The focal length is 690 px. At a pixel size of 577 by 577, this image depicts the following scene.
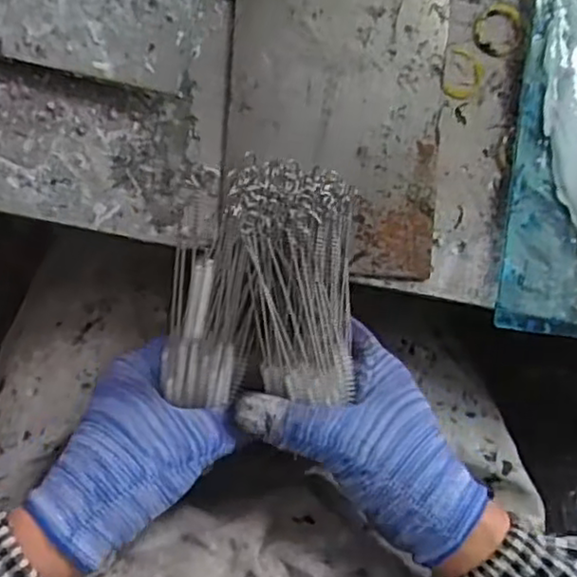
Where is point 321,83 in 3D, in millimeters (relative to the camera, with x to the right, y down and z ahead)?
(19, -117, 392)

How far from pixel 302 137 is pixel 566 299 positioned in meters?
0.18

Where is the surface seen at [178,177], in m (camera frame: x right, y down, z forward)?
(-0.061, -0.062, 0.386)

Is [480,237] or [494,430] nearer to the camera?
[480,237]

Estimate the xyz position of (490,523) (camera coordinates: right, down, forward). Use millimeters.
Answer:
(101, 118, 343)

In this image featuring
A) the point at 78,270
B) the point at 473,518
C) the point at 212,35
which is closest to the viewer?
the point at 473,518

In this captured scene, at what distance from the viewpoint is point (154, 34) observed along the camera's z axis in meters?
0.37

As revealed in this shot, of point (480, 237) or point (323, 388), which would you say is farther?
point (480, 237)

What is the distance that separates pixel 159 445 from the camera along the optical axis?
0.33 meters

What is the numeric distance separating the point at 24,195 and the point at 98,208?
0.04 metres

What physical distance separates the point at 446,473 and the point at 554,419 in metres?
1.05

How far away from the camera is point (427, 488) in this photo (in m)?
0.34

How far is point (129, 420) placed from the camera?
0.34 m

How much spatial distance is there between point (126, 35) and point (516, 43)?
22.7 centimetres

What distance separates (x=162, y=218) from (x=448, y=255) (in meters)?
0.17

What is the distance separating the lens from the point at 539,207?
0.40 meters

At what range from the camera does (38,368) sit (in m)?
0.45

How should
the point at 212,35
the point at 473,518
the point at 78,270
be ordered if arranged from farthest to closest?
the point at 78,270 > the point at 212,35 > the point at 473,518

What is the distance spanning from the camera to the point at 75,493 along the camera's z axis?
1.048 feet

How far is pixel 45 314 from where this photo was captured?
1.547 ft

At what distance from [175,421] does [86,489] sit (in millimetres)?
51

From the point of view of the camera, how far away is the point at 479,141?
1.335 feet

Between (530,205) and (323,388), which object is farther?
(530,205)
